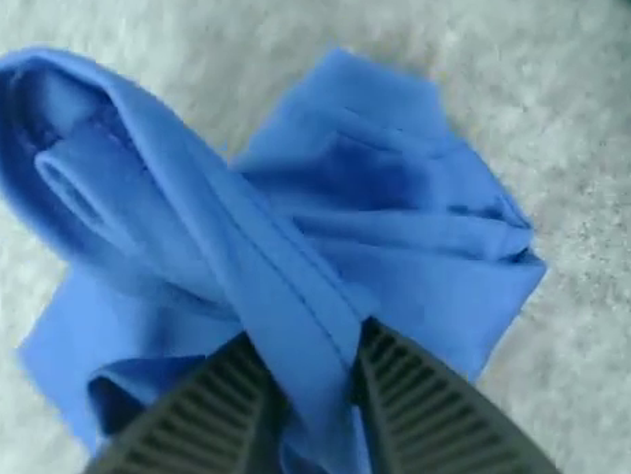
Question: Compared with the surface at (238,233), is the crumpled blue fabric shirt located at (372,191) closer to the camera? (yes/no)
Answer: no

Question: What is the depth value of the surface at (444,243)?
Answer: 7.7 inches

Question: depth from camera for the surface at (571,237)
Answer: 8.8 inches

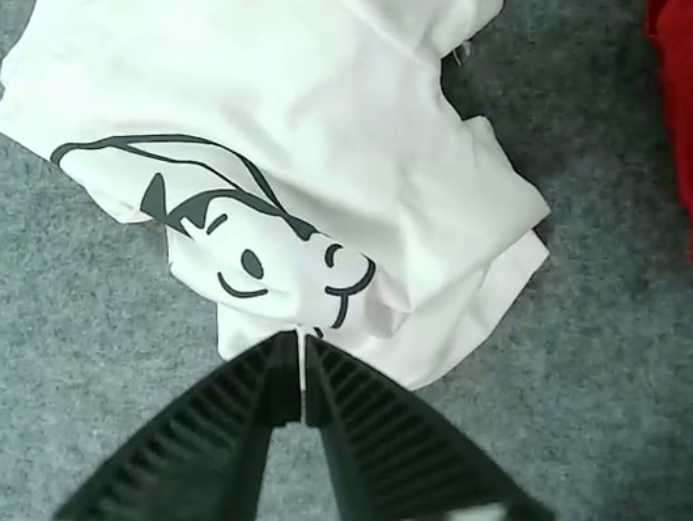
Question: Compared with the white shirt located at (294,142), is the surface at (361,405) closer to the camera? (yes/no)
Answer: yes

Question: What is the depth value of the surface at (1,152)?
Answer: 10.6 inches

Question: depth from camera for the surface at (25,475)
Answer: 11.5 inches

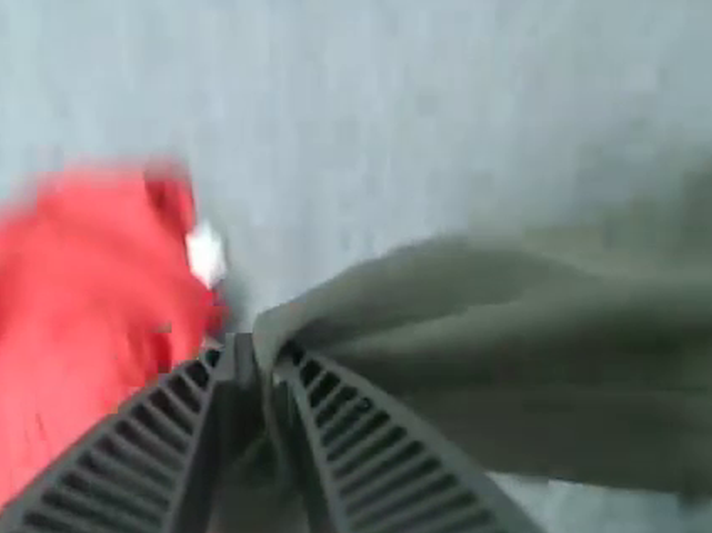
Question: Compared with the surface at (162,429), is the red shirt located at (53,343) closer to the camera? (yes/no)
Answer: no

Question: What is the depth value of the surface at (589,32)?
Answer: 15.5 inches

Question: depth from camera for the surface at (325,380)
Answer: 4.7 inches

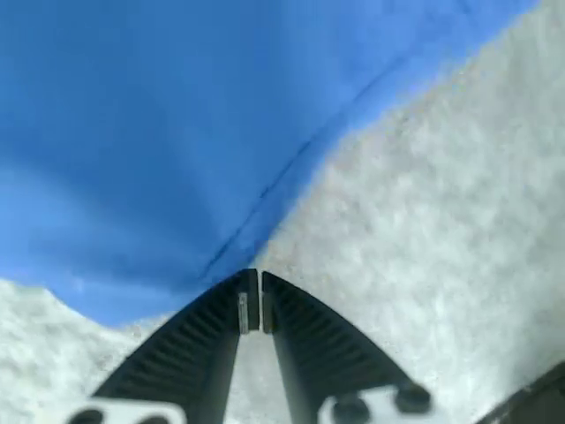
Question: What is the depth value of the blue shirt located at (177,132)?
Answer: 4.9 inches

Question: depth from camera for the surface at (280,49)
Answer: 4.5 inches

